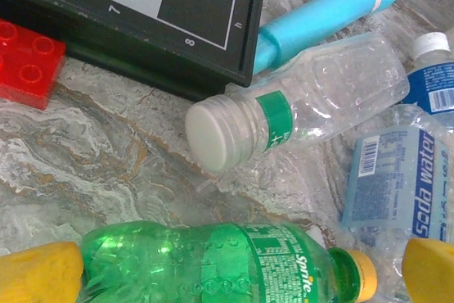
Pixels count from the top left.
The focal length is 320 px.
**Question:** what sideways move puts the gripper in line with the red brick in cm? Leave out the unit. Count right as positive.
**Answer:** -10.6

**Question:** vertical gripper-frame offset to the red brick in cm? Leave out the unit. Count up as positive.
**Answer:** +4.3

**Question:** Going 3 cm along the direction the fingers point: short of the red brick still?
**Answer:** Yes

